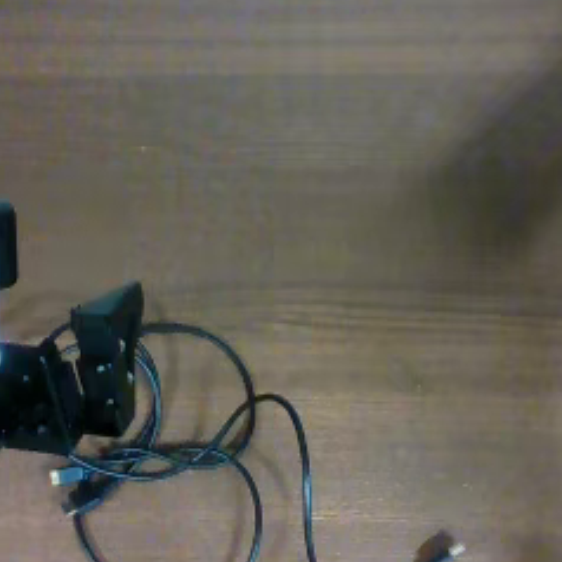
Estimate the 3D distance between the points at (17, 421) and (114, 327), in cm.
6.6
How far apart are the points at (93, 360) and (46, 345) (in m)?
0.028
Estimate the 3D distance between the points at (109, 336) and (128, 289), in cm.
6.1
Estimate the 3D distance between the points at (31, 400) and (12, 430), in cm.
2.0
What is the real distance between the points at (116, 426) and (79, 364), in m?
0.039
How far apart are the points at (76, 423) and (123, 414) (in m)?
0.023
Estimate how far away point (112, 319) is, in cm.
52.3
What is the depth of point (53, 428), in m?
0.526
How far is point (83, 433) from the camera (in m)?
0.540
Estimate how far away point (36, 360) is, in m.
0.503
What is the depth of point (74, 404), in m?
0.536
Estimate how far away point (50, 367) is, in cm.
50.6
